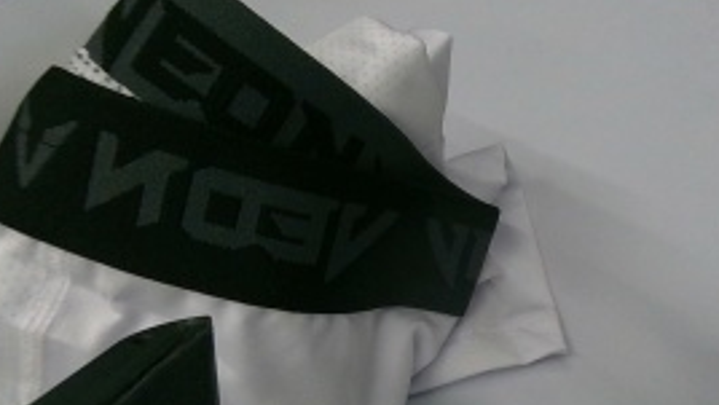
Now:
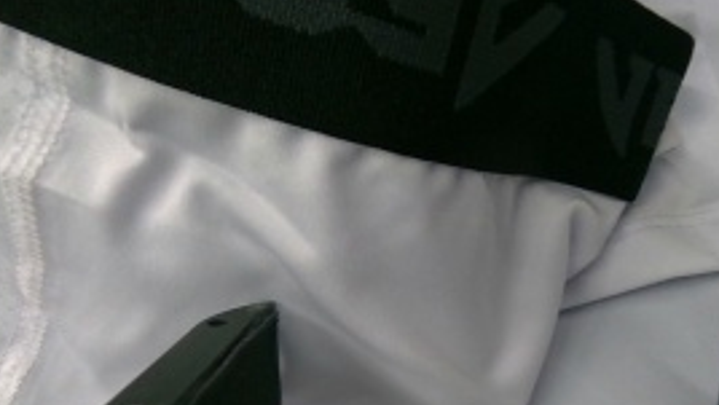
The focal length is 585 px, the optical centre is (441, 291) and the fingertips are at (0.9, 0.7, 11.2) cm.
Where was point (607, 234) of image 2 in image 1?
[443, 340]
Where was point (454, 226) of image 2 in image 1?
[328, 351]
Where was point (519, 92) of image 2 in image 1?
[370, 263]
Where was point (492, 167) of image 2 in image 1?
[355, 308]
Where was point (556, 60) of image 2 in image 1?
[396, 239]
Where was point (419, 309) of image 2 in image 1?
out of view
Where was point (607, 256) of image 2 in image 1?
[443, 356]
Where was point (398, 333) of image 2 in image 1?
out of view
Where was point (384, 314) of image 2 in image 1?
out of view
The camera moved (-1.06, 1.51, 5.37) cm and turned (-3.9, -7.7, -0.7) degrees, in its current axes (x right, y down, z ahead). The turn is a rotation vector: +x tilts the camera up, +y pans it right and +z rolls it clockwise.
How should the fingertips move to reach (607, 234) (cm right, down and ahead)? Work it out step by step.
Same point in image 1: (443, 340)
Lens distortion: small
With the camera's turn undone = (443, 340) rotated by (3.9, 7.7, 0.7) degrees = (522, 301)
Shift in x = 522 − 607 = -85 px
Pixels from centre = 522 − 441 = 81 px
Depth = (focal length × move right − pixels from centre × move ahead) ÷ shift = (585 × (-1.06) − 81 × 5.37) ÷ (-85) = (-620.1 − 434.97) ÷ (-85) = -1055.07 ÷ (-85) = 12.4 cm
Right of the camera = (x − centre x) × depth ÷ focal length = (607 − 441) × 12.4 ÷ 585 = 3.5 cm
Down from the camera = (y − centre y) × depth ÷ focal length = (234 − 291) × 12.4 ÷ 585 = -1.2 cm
Offset = (right, down, depth) − fingertips = (3.5, -1.2, 12.4) − (0.9, 0.7, 11.2) = (2.6, -1.9, 1.2) cm
Between the fingers? no
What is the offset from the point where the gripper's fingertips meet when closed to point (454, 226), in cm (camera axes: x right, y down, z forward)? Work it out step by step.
Same point in image 1: (328, 351)
Lens distortion: small
With the camera's turn undone = (328, 351) rotated by (3.9, 7.7, 0.7) degrees = (408, 309)
Shift in y = 309 − 226 = 83 px
Pixels from centre = 309 − 291 = 18 px
Depth = (focal length × move down − pixels from centre × move ahead) ÷ shift = (585 × 1.51 − 18 × 5.37) ÷ 83 = (883.35 − 96.66) ÷ 83 = 786.69 ÷ 83 = 9.5 cm
Right of the camera = (x − centre x) × depth ÷ focal length = (454 − 441) × 9.5 ÷ 585 = 0.2 cm
Down from the camera = (y − centre y) × depth ÷ focal length = (226 − 291) × 9.5 ÷ 585 = -1.1 cm
Offset = (right, down, depth) − fingertips = (0.2, -1.1, 9.5) − (0.9, 0.7, 11.2) = (-0.7, -1.8, -1.7) cm
Between the fingers? no
